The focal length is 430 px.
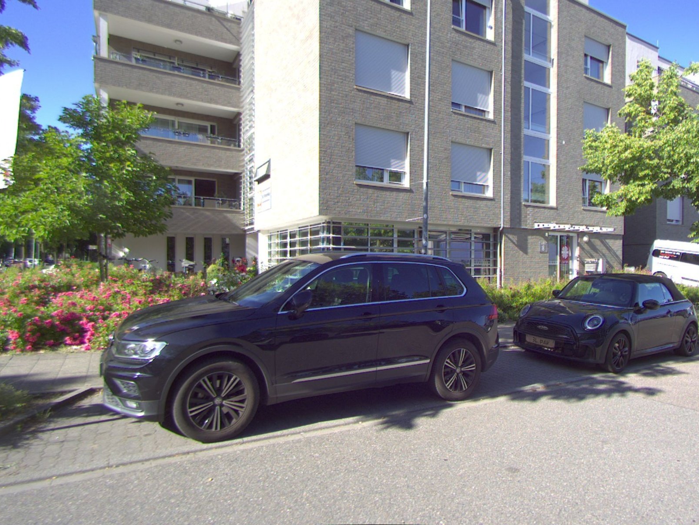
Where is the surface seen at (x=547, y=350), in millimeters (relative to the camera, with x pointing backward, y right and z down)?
(-6594, 3137, 1333)

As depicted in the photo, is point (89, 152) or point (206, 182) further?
point (206, 182)

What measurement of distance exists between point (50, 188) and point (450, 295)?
878 cm

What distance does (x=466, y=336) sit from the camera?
5232mm

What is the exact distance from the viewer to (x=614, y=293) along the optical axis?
26.2 ft

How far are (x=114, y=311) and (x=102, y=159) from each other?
189 inches

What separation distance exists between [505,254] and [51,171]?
1445 centimetres

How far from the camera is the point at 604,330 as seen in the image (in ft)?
20.6

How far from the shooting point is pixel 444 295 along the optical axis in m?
4.98

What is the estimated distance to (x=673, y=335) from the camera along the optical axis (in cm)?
745

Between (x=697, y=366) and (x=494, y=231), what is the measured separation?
10432mm

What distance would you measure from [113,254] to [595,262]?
2306 cm

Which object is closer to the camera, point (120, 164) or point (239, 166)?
point (120, 164)

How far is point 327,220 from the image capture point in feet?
44.6

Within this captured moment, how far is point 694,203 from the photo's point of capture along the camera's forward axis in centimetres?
1051

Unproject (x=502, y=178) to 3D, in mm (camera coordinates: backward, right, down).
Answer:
(-16548, 6010, -3168)

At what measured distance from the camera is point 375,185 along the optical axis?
45.4ft

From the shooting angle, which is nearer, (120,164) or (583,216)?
(120,164)

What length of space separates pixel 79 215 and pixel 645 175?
13.3 metres

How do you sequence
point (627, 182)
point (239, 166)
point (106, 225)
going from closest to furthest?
point (106, 225), point (627, 182), point (239, 166)

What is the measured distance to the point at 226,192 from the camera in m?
23.3

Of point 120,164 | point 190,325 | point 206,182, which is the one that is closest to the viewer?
point 190,325

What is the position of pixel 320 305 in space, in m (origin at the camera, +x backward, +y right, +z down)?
(-4.15, -0.27, 0.40)
